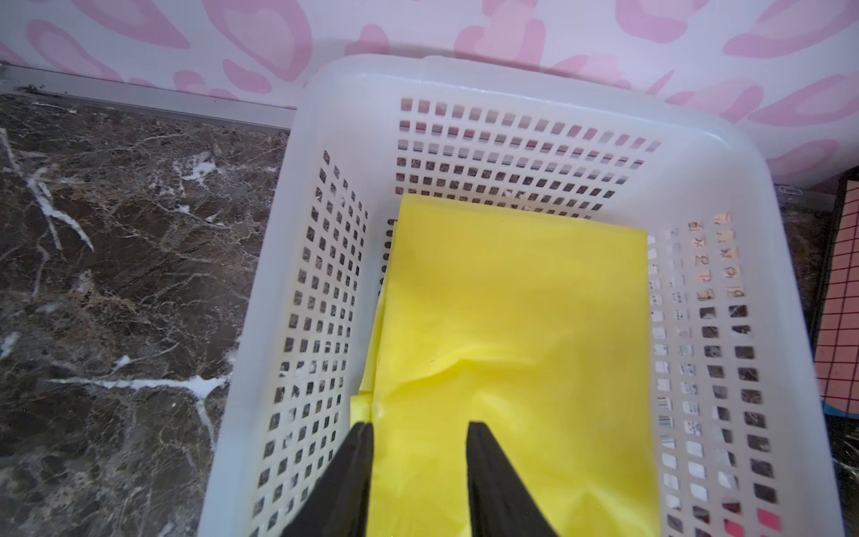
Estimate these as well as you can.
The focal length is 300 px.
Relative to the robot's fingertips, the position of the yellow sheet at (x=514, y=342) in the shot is higher.
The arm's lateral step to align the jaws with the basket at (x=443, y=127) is 1.3 cm right.
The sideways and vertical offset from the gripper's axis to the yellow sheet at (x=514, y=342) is 5.7 cm right and 3.3 cm down.
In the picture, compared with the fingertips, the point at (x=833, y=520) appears lower.
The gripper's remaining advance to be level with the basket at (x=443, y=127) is 13.5 cm.
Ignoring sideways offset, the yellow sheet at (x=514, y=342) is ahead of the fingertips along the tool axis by 8.2 cm.
